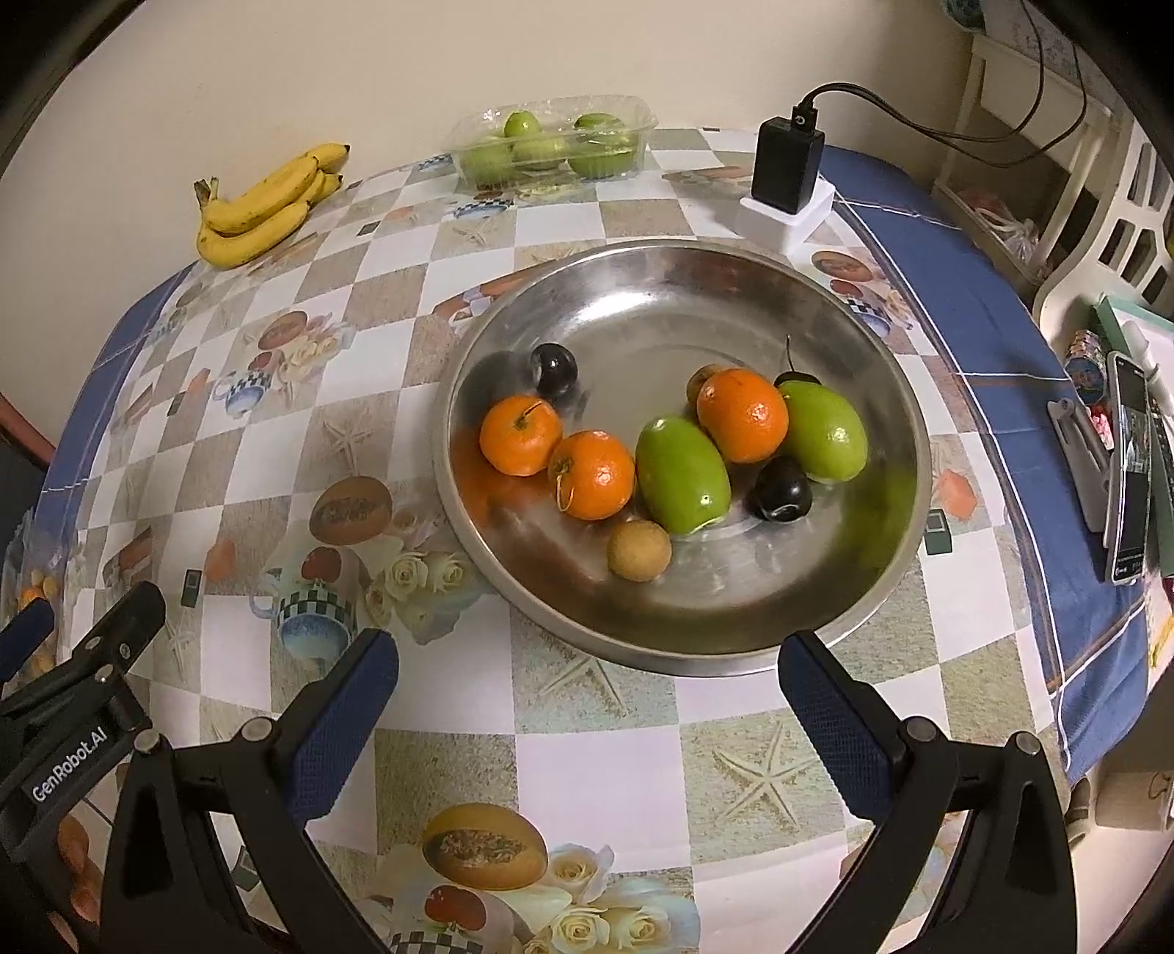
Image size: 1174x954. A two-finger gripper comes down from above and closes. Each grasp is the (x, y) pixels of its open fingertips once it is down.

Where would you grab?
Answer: [[601, 427], [732, 548]]

